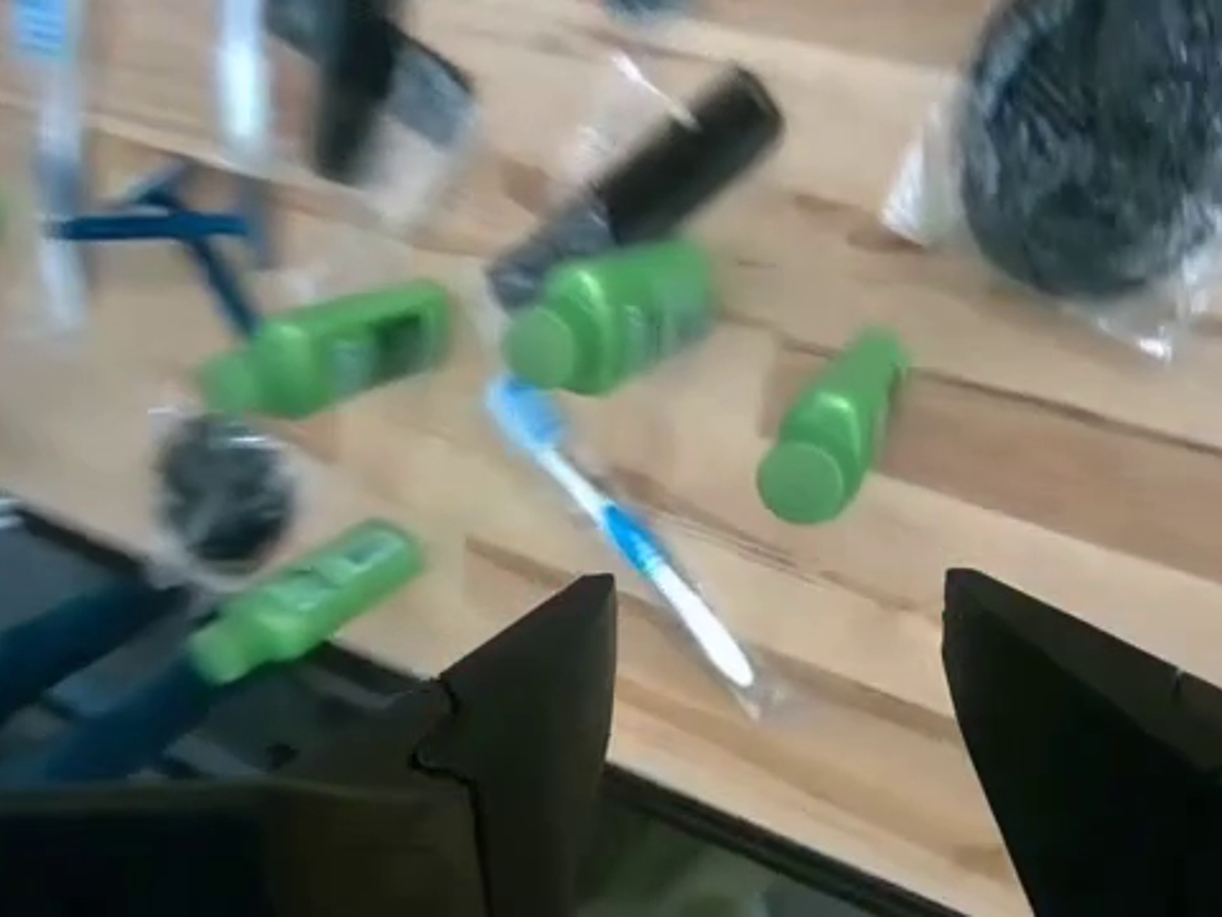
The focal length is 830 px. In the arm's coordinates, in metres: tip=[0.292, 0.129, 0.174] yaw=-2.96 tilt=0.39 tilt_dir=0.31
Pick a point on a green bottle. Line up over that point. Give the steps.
Green bottle: pixel (831, 431)
Where the gripper would land: (962, 304)
Gap right in the picture: about -0.020 m
Gap up in the picture: about -0.015 m
Picture right, in the arm's axes = (cos(yaw), sin(yaw)) = (cos(-2.96), sin(-2.96)) = (-0.984, -0.181)
Picture up, in the arm's axes = (-sin(yaw), cos(yaw)) = (0.181, -0.984)
Move = gap right * picture right + gap up * picture up = -0.020 * (-0.984, -0.181) + (-0.015) * (0.181, -0.984) = (0.017, 0.018) m
Target = tip + move = (0.292, 0.129) + (0.017, 0.018) = (0.309, 0.147) m
Distance to move = sqrt(0.017^2 + 0.018^2) = 0.025 m
Lined up already (within 0.02 m)? 0.025 >= 0.02, so no
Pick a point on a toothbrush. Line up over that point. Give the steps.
Toothbrush: pixel (625, 538)
Where the gripper would land: (962, 304)
Gap right in the picture: about -0.119 m
Gap up in the picture: about -0.102 m
Picture right, in the arm's axes = (cos(yaw), sin(yaw)) = (cos(-2.96), sin(-2.96)) = (-0.984, -0.181)
Picture up, in the arm's axes = (-sin(yaw), cos(yaw)) = (0.181, -0.984)
Move = gap right * picture right + gap up * picture up = -0.119 * (-0.984, -0.181) + (-0.102) * (0.181, -0.984) = (0.099, 0.122) m
Target = tip + move = (0.292, 0.129) + (0.099, 0.122) = (0.391, 0.251) m
Distance to move = sqrt(0.099^2 + 0.122^2) = 0.157 m
Lined up already (within 0.02 m)? 0.157 >= 0.02, so no
